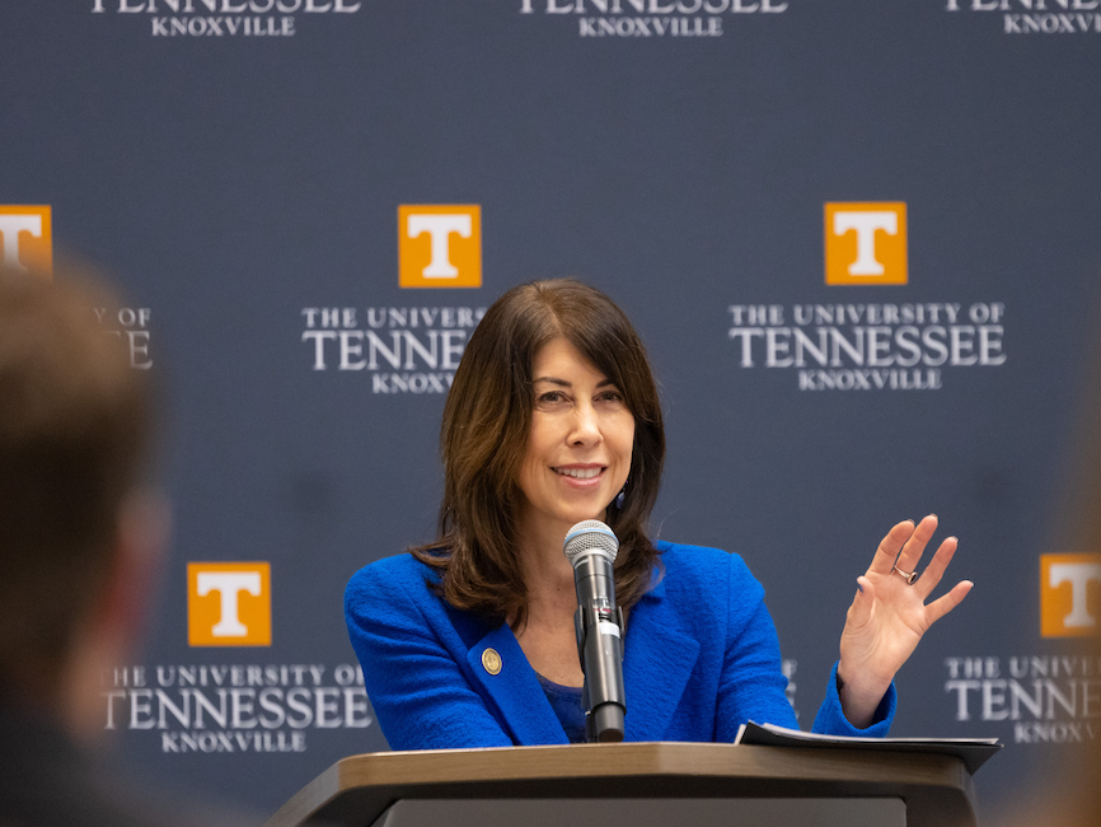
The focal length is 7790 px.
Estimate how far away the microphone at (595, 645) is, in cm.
754.7
